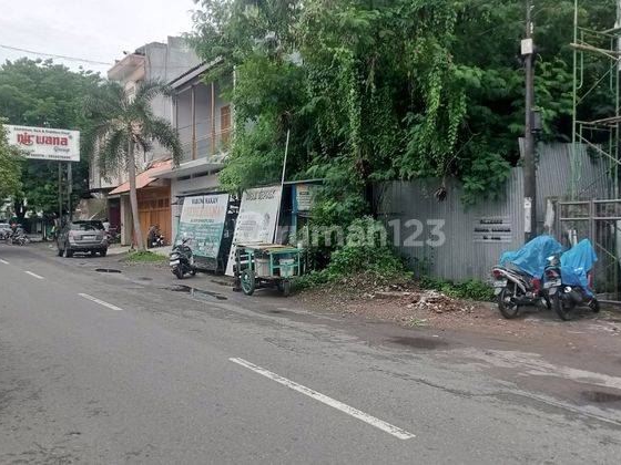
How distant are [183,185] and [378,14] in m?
20.0

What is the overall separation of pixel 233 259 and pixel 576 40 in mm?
10119

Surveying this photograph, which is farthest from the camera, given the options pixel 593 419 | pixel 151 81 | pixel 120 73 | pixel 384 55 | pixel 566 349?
pixel 120 73

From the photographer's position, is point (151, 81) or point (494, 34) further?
point (151, 81)

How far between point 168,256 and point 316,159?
41.8ft

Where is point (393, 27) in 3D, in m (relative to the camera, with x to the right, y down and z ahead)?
(1.69, -4.20, 12.84)

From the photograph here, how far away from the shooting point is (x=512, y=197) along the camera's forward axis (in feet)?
42.3

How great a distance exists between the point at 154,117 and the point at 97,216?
65.6 feet

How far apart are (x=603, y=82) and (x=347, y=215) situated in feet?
22.7

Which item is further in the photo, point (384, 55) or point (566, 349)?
point (384, 55)

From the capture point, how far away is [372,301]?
12815 mm

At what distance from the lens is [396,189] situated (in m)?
15.4

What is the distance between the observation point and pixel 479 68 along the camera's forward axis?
44.9 feet

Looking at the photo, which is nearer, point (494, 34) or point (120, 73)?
point (494, 34)

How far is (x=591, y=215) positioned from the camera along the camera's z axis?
1168 centimetres

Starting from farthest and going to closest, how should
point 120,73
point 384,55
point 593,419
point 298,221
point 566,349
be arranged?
point 120,73 > point 298,221 > point 384,55 > point 566,349 > point 593,419

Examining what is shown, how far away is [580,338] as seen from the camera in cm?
949

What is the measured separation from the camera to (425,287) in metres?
14.0

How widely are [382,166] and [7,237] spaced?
41440 millimetres

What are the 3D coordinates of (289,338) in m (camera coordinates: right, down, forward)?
(-0.30, 1.54, 9.20)

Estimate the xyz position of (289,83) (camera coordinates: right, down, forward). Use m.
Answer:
(-0.50, -3.63, 15.40)

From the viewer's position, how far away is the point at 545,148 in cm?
1326

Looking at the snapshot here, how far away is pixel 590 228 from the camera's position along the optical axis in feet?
38.6
